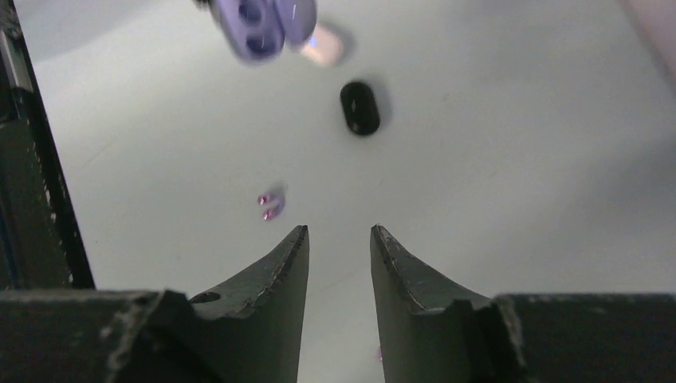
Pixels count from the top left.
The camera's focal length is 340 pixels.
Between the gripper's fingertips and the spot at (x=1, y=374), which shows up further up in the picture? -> the gripper's fingertips
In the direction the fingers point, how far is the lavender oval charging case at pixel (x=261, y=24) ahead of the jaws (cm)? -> 9.5
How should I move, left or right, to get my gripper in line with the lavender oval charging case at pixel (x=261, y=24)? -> left
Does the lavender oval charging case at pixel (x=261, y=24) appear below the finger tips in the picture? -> no
